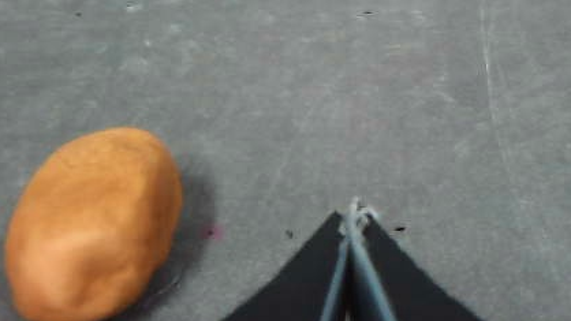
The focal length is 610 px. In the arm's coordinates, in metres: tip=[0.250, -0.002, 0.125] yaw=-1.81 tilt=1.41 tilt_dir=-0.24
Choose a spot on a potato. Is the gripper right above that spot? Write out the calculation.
Potato: at (93, 224)
Where the gripper would land: below the picture
Gap right in the picture ~ -0.093 m
Gap up in the picture ~ 0.071 m
Picture right, in the arm's axes = (cos(yaw), sin(yaw)) = (cos(-1.81), sin(-1.81)) = (-0.237, -0.972)
Picture up, in the arm's axes = (-sin(yaw), cos(yaw)) = (0.972, -0.237)
Move = gap right * picture right + gap up * picture up = -0.093 * (-0.237, -0.972) + 0.071 * (0.972, -0.237) = (0.091, 0.074) m
New position = tip + move = (0.250, -0.002) + (0.091, 0.074) = (0.341, 0.072) m
Length of the move = sqrt(0.091**2 + 0.074**2) = 0.117 m
Lined up (within 0.02 m)? 0.117 >= 0.02, so no
